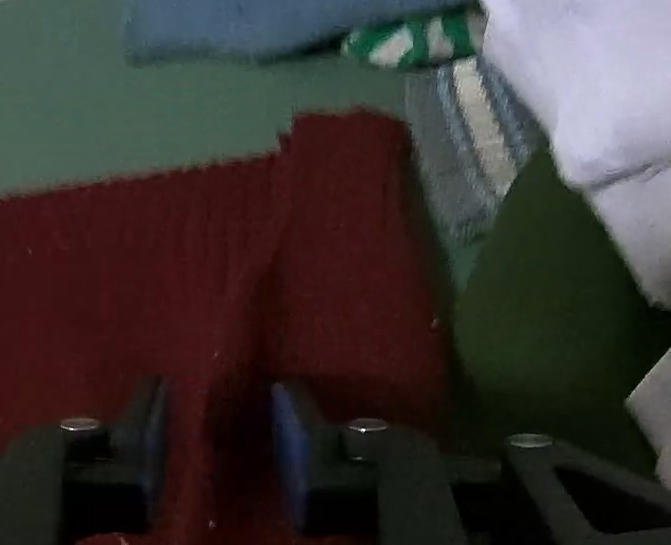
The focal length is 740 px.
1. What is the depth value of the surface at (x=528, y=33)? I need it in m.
0.196 meters
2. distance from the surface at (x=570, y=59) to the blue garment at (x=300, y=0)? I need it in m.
0.143 meters
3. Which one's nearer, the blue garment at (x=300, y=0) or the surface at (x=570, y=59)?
the surface at (x=570, y=59)
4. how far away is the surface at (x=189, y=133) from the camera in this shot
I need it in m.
0.291 meters
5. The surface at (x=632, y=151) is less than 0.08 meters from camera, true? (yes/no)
no
